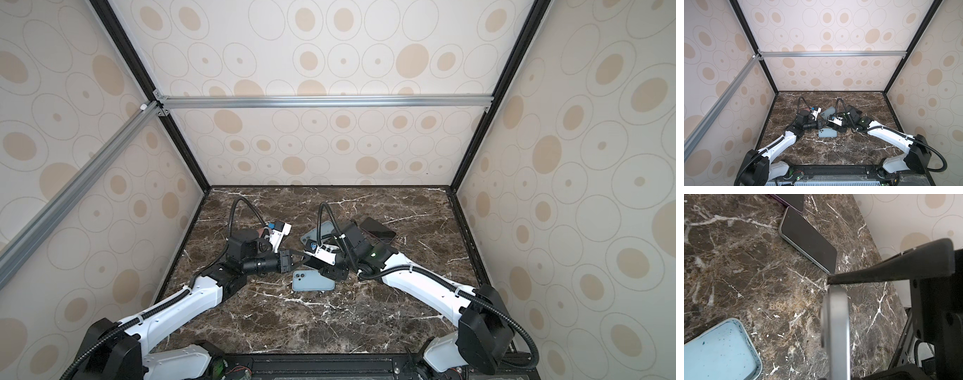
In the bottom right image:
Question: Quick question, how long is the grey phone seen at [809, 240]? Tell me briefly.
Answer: Around 14.5 cm, longest side.

